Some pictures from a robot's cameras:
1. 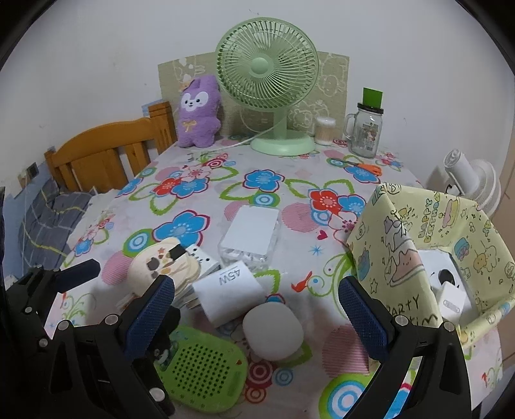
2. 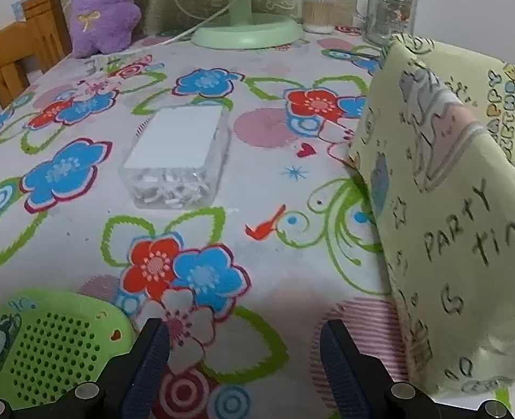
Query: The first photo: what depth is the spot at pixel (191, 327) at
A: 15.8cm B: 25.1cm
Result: A
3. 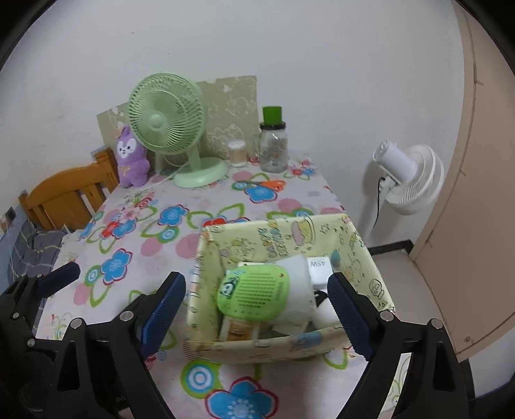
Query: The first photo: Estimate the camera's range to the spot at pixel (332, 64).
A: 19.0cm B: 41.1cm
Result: B
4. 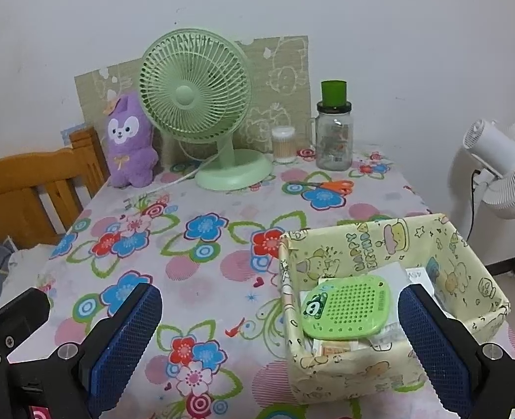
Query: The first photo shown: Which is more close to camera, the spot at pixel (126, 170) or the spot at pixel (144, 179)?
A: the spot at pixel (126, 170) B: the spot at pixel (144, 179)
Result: B
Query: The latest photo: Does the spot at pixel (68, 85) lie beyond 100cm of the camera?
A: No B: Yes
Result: A
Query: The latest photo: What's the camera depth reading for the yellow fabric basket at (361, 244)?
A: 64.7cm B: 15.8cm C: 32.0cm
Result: C
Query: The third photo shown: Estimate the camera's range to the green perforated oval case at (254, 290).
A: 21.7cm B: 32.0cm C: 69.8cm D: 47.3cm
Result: A
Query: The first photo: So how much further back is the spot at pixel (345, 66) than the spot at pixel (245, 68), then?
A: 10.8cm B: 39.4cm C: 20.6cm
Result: A
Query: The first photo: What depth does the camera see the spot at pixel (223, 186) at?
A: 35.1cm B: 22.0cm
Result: A
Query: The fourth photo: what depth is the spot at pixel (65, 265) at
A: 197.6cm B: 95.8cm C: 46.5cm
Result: C
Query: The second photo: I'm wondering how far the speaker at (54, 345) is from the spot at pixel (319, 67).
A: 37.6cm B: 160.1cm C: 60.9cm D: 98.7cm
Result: A
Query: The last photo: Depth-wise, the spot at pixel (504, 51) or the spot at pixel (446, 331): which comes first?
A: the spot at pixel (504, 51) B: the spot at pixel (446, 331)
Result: B
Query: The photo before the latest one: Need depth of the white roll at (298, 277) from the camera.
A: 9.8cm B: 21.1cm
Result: B
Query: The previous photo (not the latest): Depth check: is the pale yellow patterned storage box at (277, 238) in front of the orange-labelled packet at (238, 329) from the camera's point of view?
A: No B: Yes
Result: A
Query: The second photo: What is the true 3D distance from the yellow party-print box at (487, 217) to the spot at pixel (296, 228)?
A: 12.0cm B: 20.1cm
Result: A
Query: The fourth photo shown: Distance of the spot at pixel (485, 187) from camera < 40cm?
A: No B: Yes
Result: A
